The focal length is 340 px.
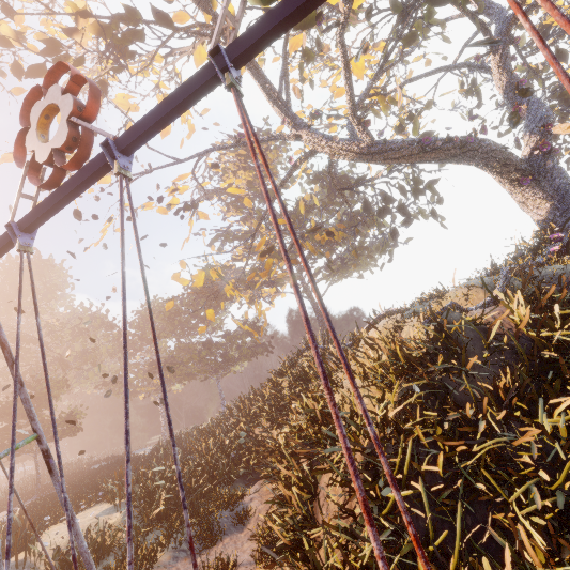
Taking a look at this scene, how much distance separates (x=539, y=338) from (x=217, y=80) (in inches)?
308

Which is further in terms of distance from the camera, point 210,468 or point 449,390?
point 210,468

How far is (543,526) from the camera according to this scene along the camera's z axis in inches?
214

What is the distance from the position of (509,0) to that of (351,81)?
12.1m

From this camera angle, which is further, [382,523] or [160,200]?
[160,200]

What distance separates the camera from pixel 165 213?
755 inches

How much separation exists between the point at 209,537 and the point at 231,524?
95 cm

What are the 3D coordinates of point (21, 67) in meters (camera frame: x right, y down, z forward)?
(-11.23, -9.24, 13.70)

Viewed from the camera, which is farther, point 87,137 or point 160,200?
point 160,200

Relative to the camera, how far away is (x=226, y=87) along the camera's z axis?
86.7 inches

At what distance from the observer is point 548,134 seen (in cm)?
1473

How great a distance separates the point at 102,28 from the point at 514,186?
17.3 m

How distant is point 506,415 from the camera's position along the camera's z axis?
6612mm

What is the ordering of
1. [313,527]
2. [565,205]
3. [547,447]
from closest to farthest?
[547,447] < [313,527] < [565,205]

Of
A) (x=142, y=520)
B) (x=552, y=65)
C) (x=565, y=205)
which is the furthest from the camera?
(x=565, y=205)

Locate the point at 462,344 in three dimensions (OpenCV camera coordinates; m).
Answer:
(3.74, 1.26, 7.55)

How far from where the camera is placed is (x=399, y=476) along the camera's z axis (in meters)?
6.46

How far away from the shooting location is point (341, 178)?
109ft

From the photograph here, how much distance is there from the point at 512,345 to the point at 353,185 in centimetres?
1305

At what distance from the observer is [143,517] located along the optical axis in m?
12.7

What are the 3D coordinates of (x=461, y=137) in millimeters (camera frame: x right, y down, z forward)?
(6507, -5512, 13056)

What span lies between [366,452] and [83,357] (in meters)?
41.3

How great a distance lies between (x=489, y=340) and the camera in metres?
7.24
